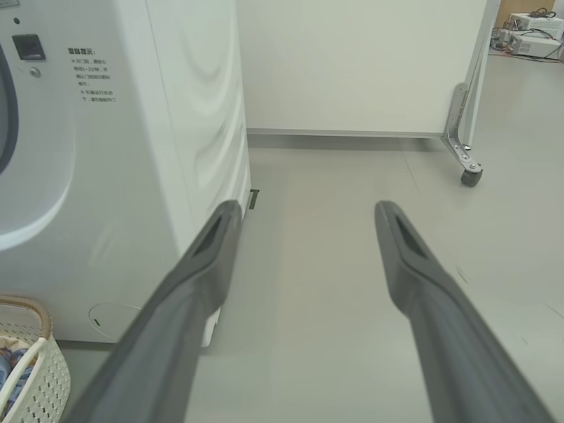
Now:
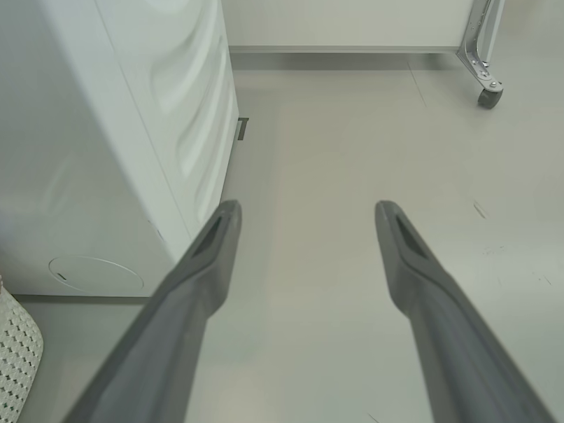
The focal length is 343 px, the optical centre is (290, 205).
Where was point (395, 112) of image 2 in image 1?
[388, 187]
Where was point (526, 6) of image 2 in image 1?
[505, 97]
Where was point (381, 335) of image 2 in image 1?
[375, 387]
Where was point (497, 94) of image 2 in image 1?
[477, 175]
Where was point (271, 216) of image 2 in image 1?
[278, 276]
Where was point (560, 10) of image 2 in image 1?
[536, 100]
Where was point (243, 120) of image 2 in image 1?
[254, 191]
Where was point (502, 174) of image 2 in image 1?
[483, 244]
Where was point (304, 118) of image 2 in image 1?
[309, 191]
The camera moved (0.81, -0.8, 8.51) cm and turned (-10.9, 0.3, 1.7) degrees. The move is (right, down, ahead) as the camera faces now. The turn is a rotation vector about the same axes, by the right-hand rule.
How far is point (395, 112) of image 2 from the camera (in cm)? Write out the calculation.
Same point in image 1: (388, 187)
Lens distortion: small
Corrected for the turn = (388, 187) rotated by (10.9, -0.3, -1.7) degrees = (387, 117)
Parallax in x = 387 − 395 = -8 px, too small to triangulate
Estimated depth ≈ 80.3 cm
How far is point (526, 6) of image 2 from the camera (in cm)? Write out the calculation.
Same point in image 1: (505, 97)
Lens distortion: too large to triangulate
Estimated depth ≈ 131.8 cm
